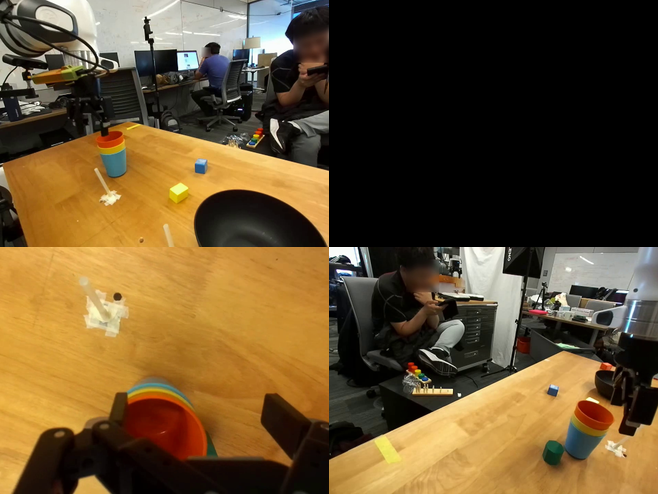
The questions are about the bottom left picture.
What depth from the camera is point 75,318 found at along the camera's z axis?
282 mm

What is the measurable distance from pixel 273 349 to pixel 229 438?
120 millimetres

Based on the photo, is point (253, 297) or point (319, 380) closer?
point (253, 297)

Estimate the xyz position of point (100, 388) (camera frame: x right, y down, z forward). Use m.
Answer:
(-0.078, 0.021, 0.301)

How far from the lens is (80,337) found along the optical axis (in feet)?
0.941

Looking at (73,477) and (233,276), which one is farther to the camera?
(233,276)

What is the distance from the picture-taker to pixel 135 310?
0.927ft

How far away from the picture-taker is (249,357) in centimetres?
30.0

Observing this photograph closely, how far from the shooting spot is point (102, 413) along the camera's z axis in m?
0.308

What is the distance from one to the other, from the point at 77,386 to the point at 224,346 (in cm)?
18.1

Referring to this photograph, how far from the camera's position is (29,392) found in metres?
0.298

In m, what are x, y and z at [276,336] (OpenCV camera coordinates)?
(0.126, -0.038, 0.295)

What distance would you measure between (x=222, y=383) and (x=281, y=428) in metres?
0.165

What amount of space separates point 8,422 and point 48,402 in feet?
0.202

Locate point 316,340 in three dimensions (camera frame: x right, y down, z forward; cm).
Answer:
(17.1, -3.4, 29.8)

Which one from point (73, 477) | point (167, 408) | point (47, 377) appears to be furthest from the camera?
point (47, 377)

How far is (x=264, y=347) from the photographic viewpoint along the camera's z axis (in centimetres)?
29.8

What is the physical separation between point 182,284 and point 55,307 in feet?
0.476

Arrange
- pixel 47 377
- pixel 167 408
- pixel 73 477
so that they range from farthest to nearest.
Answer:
pixel 47 377
pixel 167 408
pixel 73 477

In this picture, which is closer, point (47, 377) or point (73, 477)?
point (73, 477)

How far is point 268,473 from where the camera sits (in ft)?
0.298

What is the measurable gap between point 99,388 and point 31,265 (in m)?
0.156

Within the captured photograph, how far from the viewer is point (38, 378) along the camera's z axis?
29.5 centimetres
